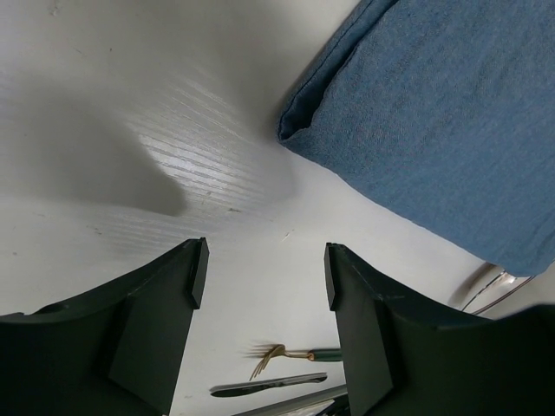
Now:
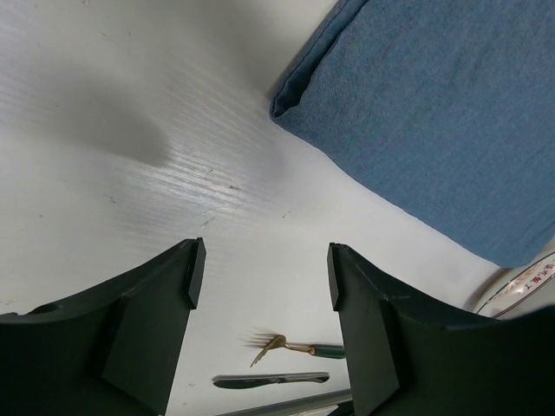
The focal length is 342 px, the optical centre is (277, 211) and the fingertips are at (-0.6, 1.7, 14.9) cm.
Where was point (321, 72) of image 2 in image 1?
[335, 88]
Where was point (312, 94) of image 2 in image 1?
[325, 113]
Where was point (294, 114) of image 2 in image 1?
[304, 137]
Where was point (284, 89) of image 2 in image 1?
[292, 106]
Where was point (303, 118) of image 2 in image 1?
[314, 140]
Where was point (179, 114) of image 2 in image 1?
[173, 137]
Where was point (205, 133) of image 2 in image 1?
[203, 156]
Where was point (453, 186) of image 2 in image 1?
[463, 195]
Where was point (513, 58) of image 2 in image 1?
[542, 65]
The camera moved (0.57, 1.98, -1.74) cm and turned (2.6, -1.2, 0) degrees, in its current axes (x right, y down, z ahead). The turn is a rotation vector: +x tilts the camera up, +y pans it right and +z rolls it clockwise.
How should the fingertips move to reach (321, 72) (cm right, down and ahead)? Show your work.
Same point in image 1: (335, 88)
Lens distortion: small
Without the rotation = (335, 88) rotated by (-2.6, 1.2, 0) degrees = (341, 105)
Disparity in y = 105 − 72 = 33 px
Pixels from centre = 105 − 211 = -106 px
Depth = (focal length × move down − pixels from centre × move ahead) ÷ disparity = (342 × 1.98 − (-106) × (-1.74)) ÷ 33 = (677.16 − 184.44) ÷ 33 = 492.72 ÷ 33 = 14.9 cm
Right of the camera = (x − centre x) × depth ÷ focal length = (321 − 277) × 14.9 ÷ 342 = 1.9 cm
Down from the camera = (y − centre y) × depth ÷ focal length = (72 − 211) × 14.9 ÷ 342 = -6.1 cm
Offset = (right, down, depth) − fingertips = (1.9, -6.1, 14.9) − (-0.6, 1.7, 14.9) = (2.5, -7.8, 0.0) cm
Would closing now pinch that exact spot? no
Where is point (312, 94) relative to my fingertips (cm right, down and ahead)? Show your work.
Same point in image 1: (325, 113)
Lens distortion: small
Without the rotation = (325, 113) rotated by (-2.6, 1.2, 0) degrees = (332, 129)
Disparity in y = 129 − 94 = 35 px
Pixels from centre = 129 − 211 = -82 px
Depth = (focal length × move down − pixels from centre × move ahead) ÷ disparity = (342 × 1.98 − (-82) × (-1.74)) ÷ 35 = (677.16 − 142.68) ÷ 35 = 534.48 ÷ 35 = 15.3 cm
Right of the camera = (x − centre x) × depth ÷ focal length = (312 − 277) × 15.3 ÷ 342 = 1.6 cm
Down from the camera = (y − centre y) × depth ÷ focal length = (94 − 211) × 15.3 ÷ 342 = -5.2 cm
Offset = (right, down, depth) − fingertips = (1.6, -5.2, 15.3) − (-0.6, 1.7, 14.9) = (2.2, -6.9, 0.4) cm
Would closing now pinch that exact spot? no
